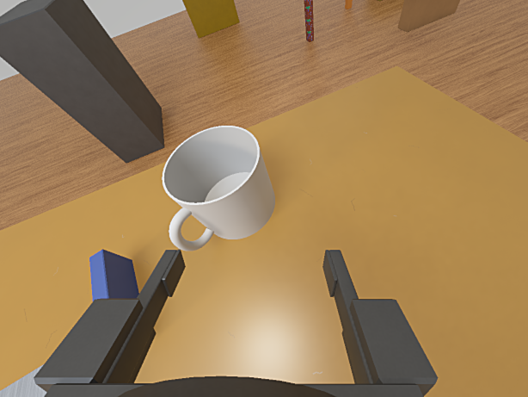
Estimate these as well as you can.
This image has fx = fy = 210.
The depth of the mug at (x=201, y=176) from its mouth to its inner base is 0.080 metres.
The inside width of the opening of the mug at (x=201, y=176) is 0.096 metres.
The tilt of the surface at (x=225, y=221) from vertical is 1°.
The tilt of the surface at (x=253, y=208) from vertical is 1°.
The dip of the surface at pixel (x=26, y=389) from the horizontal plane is 0°.
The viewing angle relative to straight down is 34°.
